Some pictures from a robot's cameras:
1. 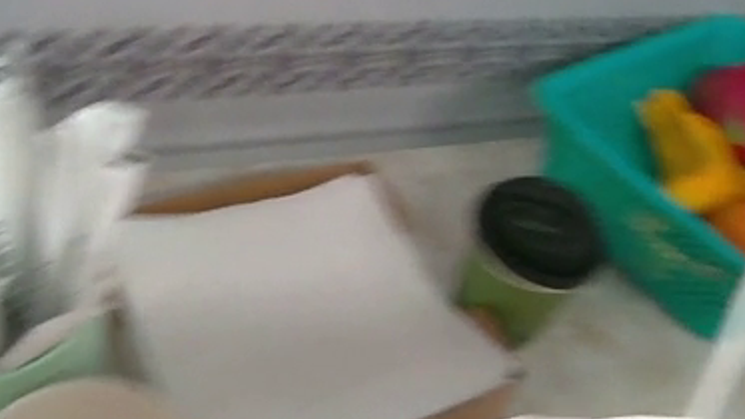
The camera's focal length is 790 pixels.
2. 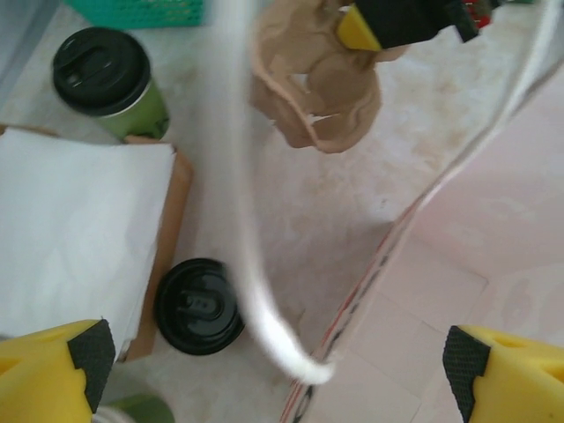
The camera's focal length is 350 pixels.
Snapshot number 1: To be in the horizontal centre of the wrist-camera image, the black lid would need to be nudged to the left.
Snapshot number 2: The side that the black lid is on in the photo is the left.
